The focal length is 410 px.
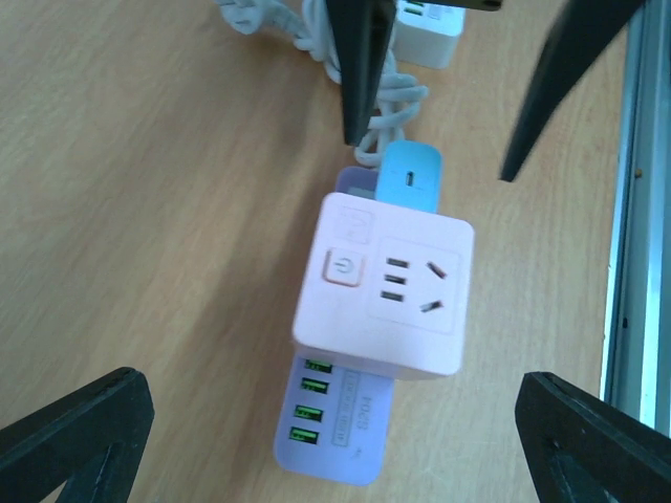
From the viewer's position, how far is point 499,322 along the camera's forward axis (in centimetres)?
24.2

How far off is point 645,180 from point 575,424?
30.4cm

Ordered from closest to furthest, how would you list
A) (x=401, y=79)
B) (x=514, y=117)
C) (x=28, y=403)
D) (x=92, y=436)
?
(x=92, y=436) < (x=28, y=403) < (x=401, y=79) < (x=514, y=117)

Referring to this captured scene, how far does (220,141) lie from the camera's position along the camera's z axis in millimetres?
268

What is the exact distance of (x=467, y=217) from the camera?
0.871 feet

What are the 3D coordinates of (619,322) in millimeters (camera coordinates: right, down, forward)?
(188, 48, 267)

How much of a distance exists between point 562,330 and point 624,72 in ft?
0.77

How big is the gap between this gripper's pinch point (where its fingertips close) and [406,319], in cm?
5.5

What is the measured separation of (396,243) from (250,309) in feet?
0.36

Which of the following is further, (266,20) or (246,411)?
(266,20)

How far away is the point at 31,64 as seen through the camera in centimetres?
27.5

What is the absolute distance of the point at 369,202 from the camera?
157 mm

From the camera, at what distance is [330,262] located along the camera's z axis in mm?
148

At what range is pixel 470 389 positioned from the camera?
0.23 m

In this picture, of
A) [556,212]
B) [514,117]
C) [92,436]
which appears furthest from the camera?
[514,117]

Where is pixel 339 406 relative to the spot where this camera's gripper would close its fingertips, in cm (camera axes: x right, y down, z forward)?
(0.3, 3.8, 9.0)

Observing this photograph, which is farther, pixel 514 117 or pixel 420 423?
pixel 514 117

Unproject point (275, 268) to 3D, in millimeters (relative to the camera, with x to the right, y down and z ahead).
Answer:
(-33, 12, 240)

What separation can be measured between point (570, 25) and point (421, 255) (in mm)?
90

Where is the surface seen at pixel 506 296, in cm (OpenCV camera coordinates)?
(10.6, 2.9, 24.8)

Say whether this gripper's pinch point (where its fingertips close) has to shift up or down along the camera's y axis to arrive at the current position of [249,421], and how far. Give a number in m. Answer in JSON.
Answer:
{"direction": "down", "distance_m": 0.055}

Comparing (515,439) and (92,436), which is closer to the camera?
(92,436)

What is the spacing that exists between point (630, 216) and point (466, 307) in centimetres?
22.9

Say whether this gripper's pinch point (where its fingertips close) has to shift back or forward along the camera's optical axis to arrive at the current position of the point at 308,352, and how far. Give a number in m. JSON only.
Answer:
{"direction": "forward", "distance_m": 0.057}

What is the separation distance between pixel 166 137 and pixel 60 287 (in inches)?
4.34

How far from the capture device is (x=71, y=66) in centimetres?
27.8

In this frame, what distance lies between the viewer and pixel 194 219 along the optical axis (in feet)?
0.81
